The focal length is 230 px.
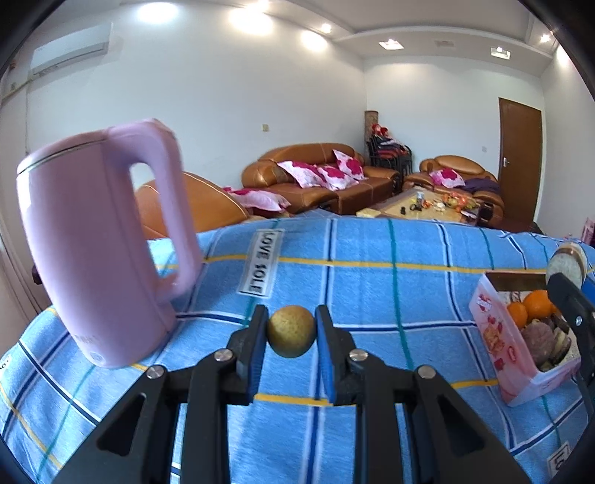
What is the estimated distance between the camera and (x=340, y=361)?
7.3 centimetres

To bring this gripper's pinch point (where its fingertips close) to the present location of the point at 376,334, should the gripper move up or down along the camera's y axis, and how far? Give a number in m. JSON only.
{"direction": "down", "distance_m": 0.042}

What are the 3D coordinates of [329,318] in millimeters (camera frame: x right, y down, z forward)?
(18, 29, 101)

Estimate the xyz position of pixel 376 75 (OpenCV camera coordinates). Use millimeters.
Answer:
(1663, -3453, 3122)

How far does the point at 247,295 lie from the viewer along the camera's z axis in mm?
246

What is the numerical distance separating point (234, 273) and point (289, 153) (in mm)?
2417

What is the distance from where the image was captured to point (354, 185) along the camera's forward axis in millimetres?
2435

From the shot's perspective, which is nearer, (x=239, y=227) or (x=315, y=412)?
(x=315, y=412)

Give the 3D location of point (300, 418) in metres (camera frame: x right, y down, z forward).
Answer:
(0.007, 0.116, 0.132)

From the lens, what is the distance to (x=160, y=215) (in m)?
0.965

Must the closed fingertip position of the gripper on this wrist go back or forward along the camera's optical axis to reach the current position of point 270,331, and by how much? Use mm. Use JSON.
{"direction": "back", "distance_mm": 26}

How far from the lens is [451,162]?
271.1 cm

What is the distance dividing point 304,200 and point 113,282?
5.735 ft

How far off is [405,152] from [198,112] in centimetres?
324.2

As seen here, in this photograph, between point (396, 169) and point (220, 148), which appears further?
point (396, 169)

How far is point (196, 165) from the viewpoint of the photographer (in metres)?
1.956

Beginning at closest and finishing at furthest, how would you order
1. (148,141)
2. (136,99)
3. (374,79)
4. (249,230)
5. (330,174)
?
1. (148,141)
2. (249,230)
3. (136,99)
4. (330,174)
5. (374,79)

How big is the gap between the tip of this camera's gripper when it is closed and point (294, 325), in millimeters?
28

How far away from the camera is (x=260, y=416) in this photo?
0.440ft

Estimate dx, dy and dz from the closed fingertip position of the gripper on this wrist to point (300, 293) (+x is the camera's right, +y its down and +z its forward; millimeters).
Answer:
(11, 7, 113)

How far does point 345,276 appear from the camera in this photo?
252 mm

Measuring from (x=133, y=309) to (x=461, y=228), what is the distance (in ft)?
1.347

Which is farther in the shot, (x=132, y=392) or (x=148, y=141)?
(x=148, y=141)

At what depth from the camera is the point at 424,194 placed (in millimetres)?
1823

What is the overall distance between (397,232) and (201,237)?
0.886 feet

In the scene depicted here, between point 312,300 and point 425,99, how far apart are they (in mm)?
4442

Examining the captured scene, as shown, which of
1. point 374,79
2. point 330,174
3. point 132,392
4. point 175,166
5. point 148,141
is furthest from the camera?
point 374,79
